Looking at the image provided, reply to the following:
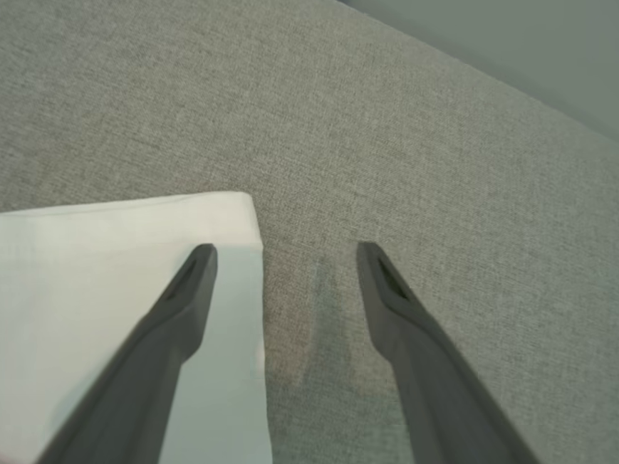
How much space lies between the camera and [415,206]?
6.68 inches

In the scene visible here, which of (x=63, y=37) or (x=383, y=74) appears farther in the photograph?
(x=383, y=74)

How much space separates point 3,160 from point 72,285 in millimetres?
53

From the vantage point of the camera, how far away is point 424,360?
0.08 m

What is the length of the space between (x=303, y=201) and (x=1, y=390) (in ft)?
0.42

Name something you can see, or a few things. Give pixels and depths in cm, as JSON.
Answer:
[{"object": "white sleeve", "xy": [31, 275], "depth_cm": 11.2}]

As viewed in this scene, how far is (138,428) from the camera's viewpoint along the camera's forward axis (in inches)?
2.31

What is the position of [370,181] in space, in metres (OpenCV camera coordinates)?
(0.028, -0.023, 0.164)

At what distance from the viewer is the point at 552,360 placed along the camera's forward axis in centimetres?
18.1

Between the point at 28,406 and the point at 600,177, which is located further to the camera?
the point at 600,177

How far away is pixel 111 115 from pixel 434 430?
14.5 centimetres

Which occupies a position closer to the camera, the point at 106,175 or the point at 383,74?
the point at 106,175

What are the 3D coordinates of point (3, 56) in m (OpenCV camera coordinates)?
(-0.119, -0.069, 0.121)

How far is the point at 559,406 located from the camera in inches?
7.00

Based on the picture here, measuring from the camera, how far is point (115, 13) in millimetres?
140

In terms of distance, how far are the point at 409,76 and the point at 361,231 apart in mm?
91

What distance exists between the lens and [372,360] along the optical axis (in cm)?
14.9

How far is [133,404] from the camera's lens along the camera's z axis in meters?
0.06
